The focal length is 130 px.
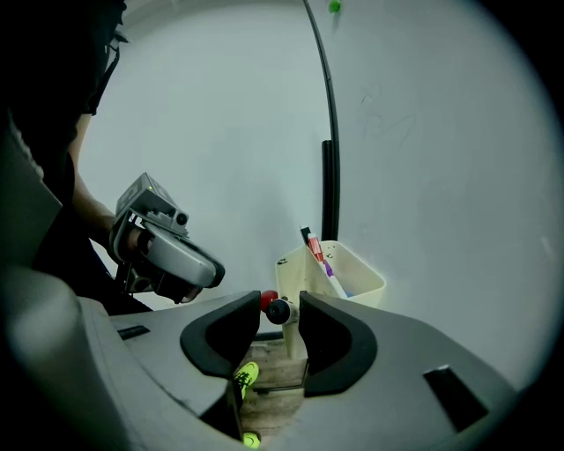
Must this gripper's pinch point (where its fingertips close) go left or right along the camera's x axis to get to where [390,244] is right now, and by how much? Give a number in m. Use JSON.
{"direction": "right", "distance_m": 0.108}

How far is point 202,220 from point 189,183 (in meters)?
0.20

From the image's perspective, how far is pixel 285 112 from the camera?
0.55 metres

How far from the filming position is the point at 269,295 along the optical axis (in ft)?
0.52

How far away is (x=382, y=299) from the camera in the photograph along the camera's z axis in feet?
0.35

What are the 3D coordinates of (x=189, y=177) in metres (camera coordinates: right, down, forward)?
(-0.458, -0.225, 0.564)

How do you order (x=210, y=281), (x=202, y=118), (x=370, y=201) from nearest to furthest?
(x=210, y=281)
(x=370, y=201)
(x=202, y=118)

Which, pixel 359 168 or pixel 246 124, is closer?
pixel 359 168

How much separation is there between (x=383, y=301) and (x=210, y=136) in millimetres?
805

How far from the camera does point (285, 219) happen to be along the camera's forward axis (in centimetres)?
66.5

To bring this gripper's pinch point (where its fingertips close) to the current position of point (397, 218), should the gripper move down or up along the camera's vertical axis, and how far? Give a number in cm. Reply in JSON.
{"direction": "up", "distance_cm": 5.7}

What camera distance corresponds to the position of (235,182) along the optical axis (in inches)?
23.60

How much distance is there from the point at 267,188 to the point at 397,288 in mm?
604

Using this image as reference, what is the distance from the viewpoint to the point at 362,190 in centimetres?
14.2

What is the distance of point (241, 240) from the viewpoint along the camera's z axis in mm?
660

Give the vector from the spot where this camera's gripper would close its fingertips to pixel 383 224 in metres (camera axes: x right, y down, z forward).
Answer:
(0.106, -0.052, 0.006)

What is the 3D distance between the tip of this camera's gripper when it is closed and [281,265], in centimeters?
9.9

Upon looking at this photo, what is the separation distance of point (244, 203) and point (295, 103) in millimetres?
579

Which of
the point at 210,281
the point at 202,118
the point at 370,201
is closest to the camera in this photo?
the point at 210,281

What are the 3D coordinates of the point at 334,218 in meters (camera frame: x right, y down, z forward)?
(0.087, -0.007, 0.213)

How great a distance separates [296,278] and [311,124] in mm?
707

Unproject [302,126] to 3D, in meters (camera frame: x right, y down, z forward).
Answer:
(0.101, -0.483, 0.577)

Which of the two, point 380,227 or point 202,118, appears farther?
point 202,118

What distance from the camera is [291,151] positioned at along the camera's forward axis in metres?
0.60

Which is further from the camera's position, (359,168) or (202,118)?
(202,118)

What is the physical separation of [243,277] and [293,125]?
0.84m

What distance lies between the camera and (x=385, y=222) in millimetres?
110
